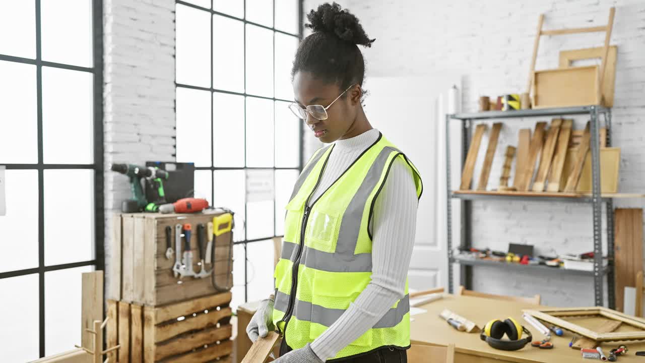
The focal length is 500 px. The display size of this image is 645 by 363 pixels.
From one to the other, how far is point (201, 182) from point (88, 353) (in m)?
1.73

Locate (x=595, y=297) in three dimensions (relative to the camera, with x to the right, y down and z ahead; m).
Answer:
(1.95, 0.83, 3.57)

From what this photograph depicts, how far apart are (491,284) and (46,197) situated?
3547 millimetres

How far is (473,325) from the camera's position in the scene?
2.22 metres

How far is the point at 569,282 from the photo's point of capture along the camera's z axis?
4.11 m

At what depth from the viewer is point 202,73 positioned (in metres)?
3.72

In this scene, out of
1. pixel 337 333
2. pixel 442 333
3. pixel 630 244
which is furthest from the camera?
pixel 630 244

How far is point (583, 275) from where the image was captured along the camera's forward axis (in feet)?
12.7

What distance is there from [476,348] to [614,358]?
1.58 feet

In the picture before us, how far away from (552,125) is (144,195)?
3145 mm

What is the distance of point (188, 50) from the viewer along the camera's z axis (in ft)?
11.8

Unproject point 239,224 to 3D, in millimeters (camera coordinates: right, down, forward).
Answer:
(-669, 346, 4027)

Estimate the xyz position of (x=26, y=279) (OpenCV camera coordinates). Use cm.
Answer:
(-164, 54, 277)

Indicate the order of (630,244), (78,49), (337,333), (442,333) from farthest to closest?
(630,244)
(78,49)
(442,333)
(337,333)

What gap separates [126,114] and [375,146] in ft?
7.49

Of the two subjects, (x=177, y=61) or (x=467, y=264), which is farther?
(x=467, y=264)

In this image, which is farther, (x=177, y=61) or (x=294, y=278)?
(x=177, y=61)

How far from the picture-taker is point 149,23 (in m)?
3.20

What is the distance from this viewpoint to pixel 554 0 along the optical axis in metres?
4.12

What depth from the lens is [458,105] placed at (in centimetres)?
444

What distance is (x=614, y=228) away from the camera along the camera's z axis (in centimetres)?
387

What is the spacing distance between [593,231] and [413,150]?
1563 mm
